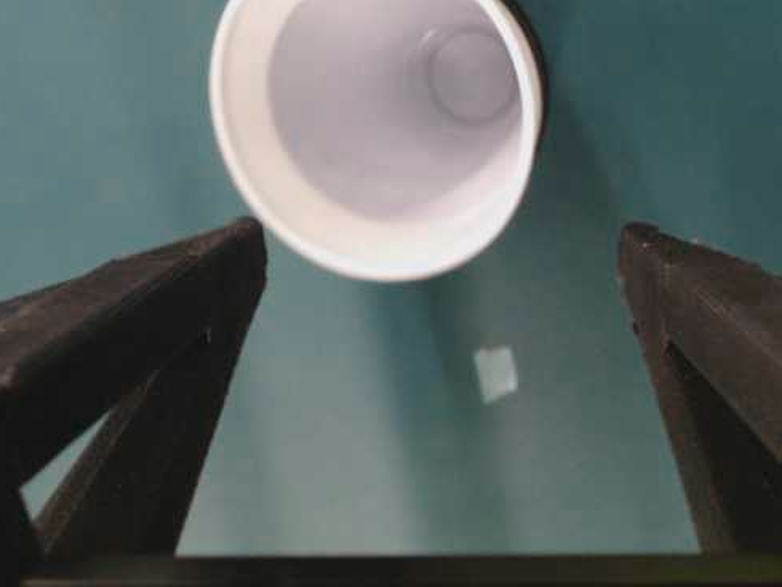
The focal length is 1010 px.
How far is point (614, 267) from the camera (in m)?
0.324
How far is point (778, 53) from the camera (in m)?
0.307
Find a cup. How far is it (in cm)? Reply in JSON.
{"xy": [378, 95], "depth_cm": 28.1}
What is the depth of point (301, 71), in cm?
24.7
